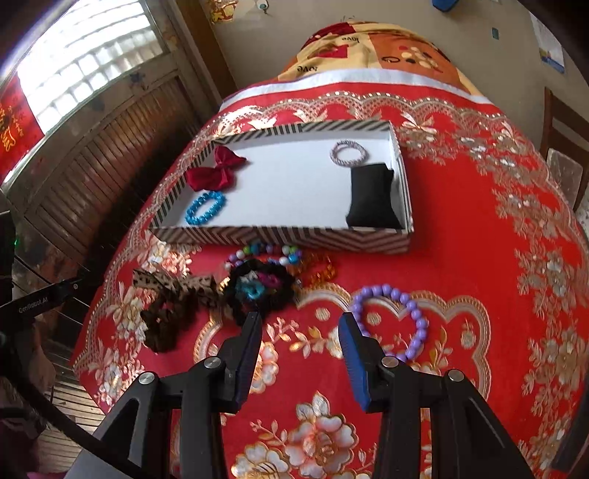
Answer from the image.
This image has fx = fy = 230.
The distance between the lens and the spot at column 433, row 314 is 169mm.
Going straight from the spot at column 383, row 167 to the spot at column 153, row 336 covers 327mm.
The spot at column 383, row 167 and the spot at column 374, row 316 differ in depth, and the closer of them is the spot at column 374, row 316.
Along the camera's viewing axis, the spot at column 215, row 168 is 330mm out.
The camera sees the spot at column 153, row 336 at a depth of 206mm.
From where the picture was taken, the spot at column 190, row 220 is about 299mm away.
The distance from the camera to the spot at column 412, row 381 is 63mm.
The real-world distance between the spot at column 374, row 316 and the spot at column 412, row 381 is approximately 123mm.
